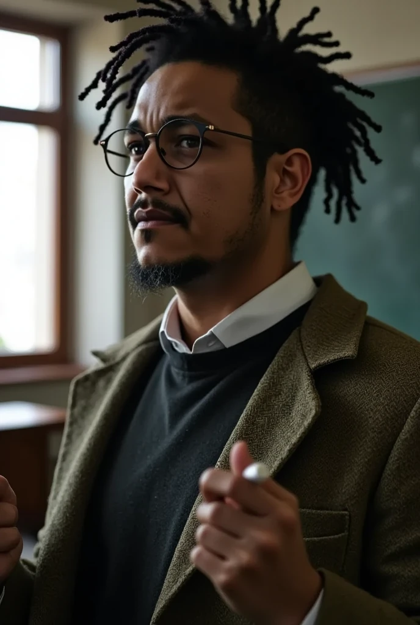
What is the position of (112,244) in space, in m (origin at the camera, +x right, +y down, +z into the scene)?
(-0.45, -0.31, 3.59)

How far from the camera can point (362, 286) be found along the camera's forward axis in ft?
9.53

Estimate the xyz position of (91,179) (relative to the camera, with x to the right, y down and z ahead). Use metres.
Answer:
(-0.57, -0.63, 3.72)

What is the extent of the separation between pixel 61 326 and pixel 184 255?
270cm

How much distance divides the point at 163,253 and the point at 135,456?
34 cm

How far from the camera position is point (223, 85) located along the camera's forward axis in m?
1.33

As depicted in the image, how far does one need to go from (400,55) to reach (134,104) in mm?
1531

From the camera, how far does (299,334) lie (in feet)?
4.03

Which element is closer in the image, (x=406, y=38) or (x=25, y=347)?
(x=406, y=38)

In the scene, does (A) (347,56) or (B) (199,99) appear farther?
(A) (347,56)

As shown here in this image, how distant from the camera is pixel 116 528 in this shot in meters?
1.26

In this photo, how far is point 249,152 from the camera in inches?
52.2

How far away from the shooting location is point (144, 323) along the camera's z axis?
3.66m

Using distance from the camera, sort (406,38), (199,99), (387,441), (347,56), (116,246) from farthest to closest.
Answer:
(116,246) > (406,38) > (347,56) > (199,99) > (387,441)

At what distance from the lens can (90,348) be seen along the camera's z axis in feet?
12.4

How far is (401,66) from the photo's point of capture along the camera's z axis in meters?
2.73

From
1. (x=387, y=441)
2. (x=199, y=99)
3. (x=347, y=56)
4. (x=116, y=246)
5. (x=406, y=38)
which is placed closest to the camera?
(x=387, y=441)

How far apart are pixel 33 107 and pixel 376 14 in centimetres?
171

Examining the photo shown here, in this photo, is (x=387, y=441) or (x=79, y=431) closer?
(x=387, y=441)

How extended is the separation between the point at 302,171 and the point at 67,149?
264 centimetres

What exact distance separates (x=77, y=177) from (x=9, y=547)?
290 centimetres

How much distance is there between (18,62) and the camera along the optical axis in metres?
3.65

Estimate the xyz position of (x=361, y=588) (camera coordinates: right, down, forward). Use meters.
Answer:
(0.20, 0.37, 1.06)
